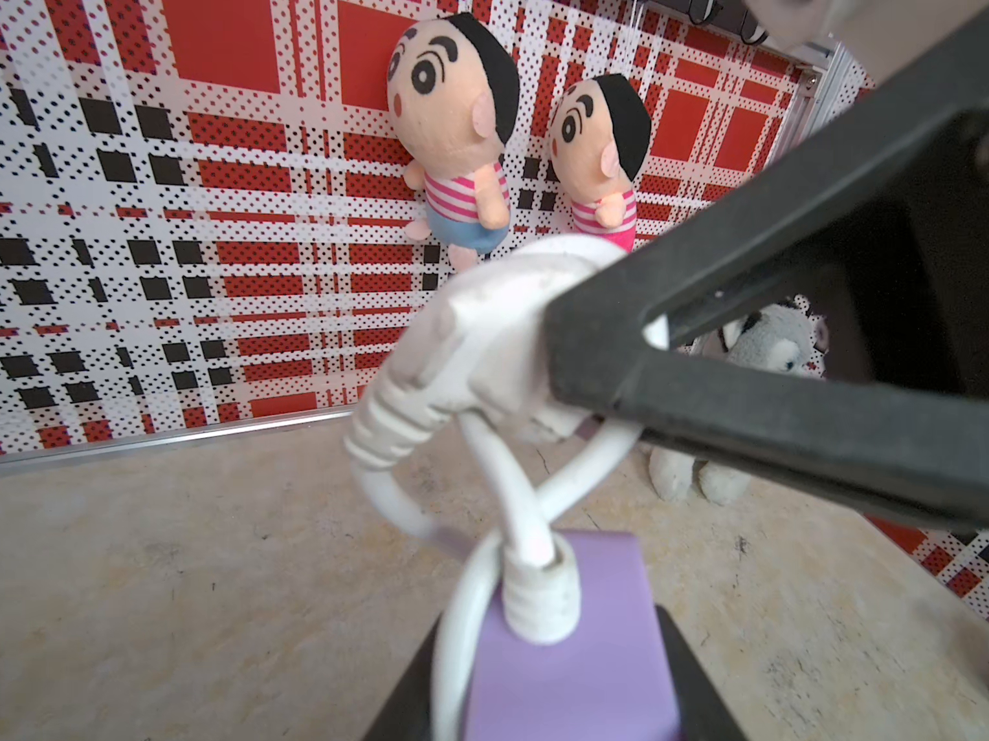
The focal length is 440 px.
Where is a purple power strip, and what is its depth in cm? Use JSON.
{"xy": [571, 709], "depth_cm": 6.3}
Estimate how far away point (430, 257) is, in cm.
51.9
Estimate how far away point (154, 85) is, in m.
0.333
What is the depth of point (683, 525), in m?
0.489
